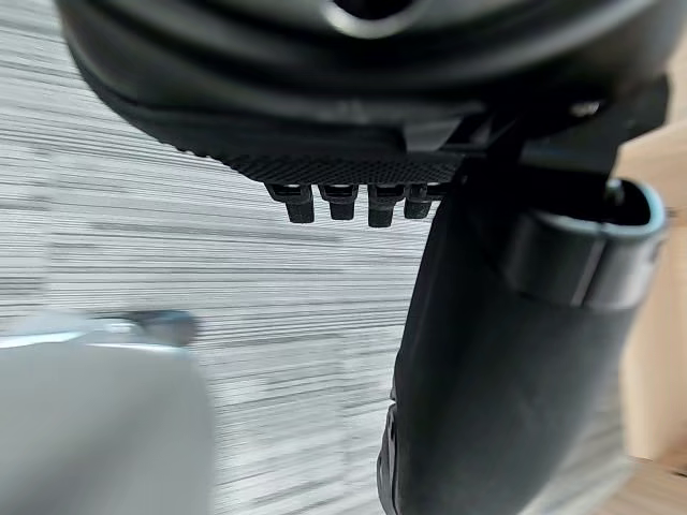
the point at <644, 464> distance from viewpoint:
99 centimeters
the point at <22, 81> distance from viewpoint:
45 centimeters
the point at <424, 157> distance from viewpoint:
5 centimeters
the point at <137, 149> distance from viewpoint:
52 centimeters
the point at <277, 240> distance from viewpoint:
62 centimeters
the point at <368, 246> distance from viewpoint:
73 centimeters
